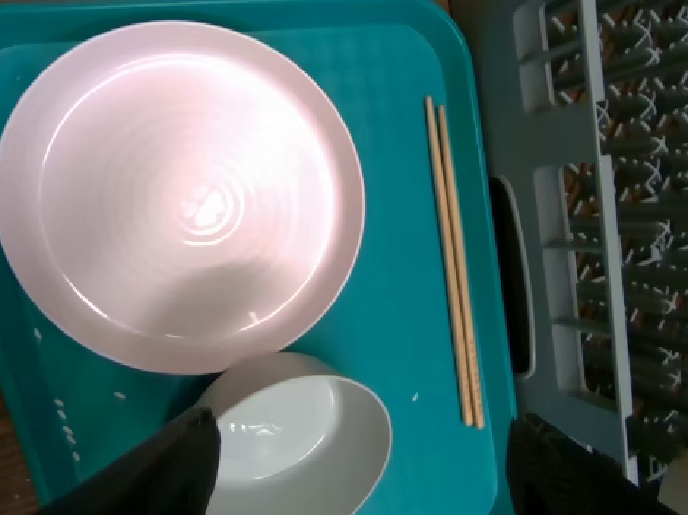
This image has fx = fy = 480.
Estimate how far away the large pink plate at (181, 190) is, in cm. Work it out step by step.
Physical size ≈ 18.7 cm
Edges: (8, 258), (348, 133)
Size in the image = √((348 − 8)² + (258 − 133)²) = 362 px
Depth = focal length × physical size ÷ size in the image = 480 × 18.7 ÷ 362 = 24.8 cm
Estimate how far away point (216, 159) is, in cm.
27.2
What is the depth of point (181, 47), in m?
0.250
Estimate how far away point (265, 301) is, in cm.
28.7
